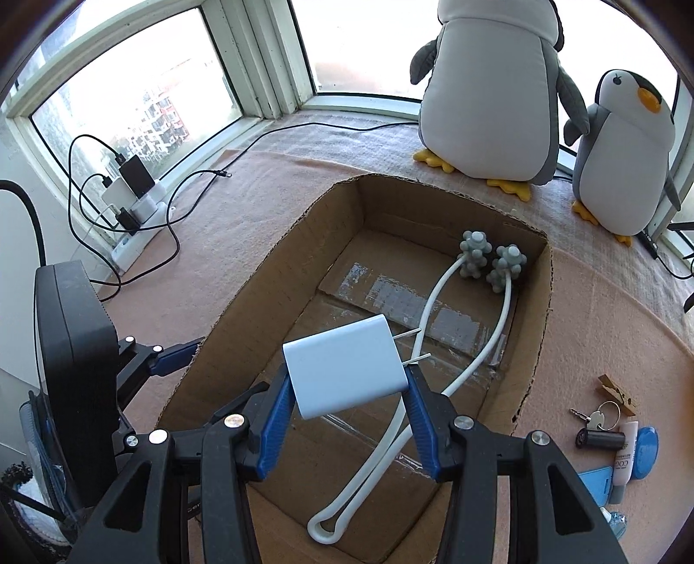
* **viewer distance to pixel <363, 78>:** 363 millimetres.
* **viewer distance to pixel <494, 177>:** 252 millimetres.
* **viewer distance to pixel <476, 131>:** 218 millimetres.
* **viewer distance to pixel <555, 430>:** 137 millimetres.
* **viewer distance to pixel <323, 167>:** 317 millimetres.
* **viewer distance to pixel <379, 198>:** 213 millimetres.
